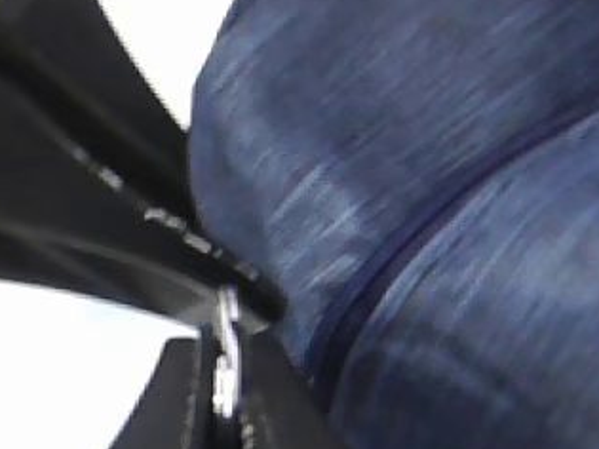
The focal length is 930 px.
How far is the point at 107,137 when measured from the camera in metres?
0.164

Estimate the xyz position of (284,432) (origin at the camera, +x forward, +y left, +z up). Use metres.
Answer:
(0.091, 0.002, -0.020)

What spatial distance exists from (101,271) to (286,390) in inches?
3.53

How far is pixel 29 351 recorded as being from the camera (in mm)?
335

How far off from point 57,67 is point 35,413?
198 mm

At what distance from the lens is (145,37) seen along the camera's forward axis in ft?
1.248

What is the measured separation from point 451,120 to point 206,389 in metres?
0.056

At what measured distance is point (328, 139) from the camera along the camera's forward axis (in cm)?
13.9

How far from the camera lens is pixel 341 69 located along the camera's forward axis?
0.455 feet

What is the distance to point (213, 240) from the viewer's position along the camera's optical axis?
0.167m

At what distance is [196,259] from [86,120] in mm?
32

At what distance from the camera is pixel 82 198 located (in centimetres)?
15.8

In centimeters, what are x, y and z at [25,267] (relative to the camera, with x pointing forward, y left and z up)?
(17.9, 5.4, -0.8)

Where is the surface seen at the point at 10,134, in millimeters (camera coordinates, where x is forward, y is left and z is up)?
(151, 48, 15)

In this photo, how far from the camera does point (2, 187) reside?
0.494 ft

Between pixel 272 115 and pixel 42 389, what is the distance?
21.7 cm

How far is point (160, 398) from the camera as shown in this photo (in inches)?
3.80

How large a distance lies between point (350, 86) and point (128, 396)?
0.209 metres
